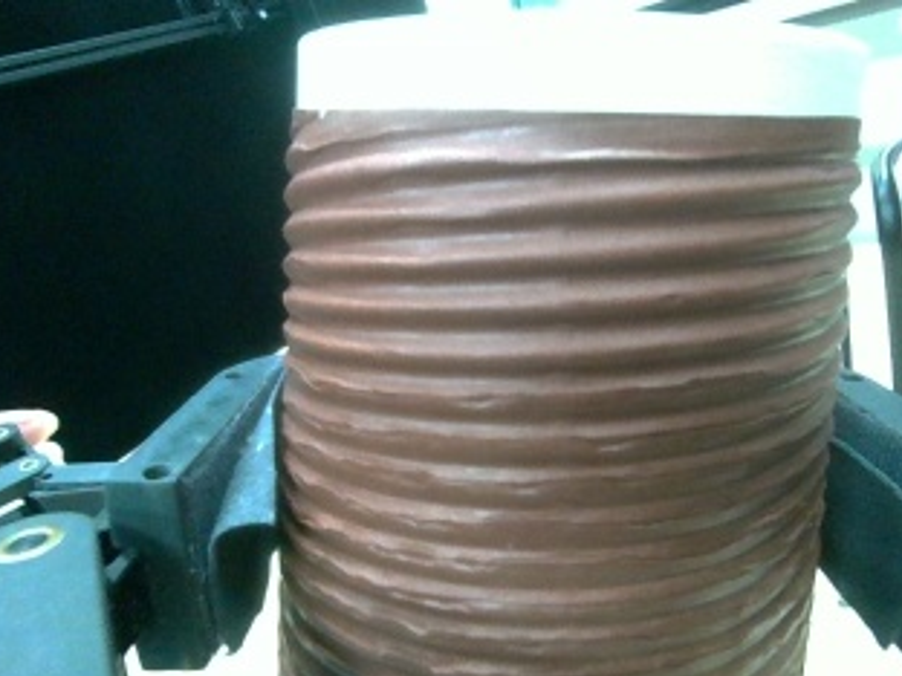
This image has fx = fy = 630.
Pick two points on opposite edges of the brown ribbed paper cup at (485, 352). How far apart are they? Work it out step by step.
Real size ≈ 6.1 cm
Opposite edges: (289, 347), (836, 362)
Size in pixels = √((836 - 289)² + (362 - 347)²) = 547 px
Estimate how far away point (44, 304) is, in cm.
118.9
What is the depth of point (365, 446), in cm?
6.3
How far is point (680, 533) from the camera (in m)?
0.062
